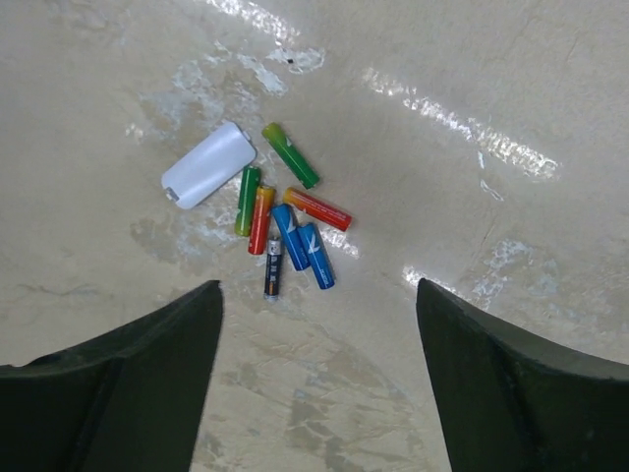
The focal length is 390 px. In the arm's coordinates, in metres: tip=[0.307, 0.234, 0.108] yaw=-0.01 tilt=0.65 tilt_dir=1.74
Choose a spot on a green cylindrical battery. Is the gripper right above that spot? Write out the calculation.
Green cylindrical battery: pixel (291, 156)
Where the gripper would land: (340, 233)
Error right in the image: about -0.028 m
Error up in the image: about 0.047 m
Image right, in the arm's axes = (cos(yaw), sin(yaw)) = (cos(-0.01), sin(-0.01)) = (1.000, -0.010)
Image up, in the arm's axes = (-sin(yaw), cos(yaw)) = (0.010, 1.000)
Move = error right * image right + error up * image up = -0.028 * (1.000, -0.010) + 0.047 * (0.010, 1.000) = (-0.028, 0.047) m
Goal = tip + move = (0.307, 0.234) + (-0.028, 0.047) = (0.279, 0.281) m
Distance to move = sqrt((-0.028)^2 + 0.047^2) = 0.055 m
Lined up (within 0.02 m)? 0.055 >= 0.02, so no
